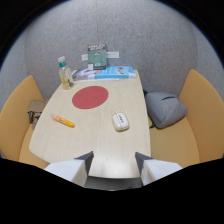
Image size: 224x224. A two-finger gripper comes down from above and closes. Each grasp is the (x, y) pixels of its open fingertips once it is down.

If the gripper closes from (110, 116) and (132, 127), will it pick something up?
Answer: Yes

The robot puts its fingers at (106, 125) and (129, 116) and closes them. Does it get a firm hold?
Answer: Yes

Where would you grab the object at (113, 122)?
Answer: [[109, 125], [129, 120]]

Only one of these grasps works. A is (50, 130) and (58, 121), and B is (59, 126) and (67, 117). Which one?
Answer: B

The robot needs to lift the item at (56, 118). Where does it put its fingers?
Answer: [[58, 124], [63, 116]]

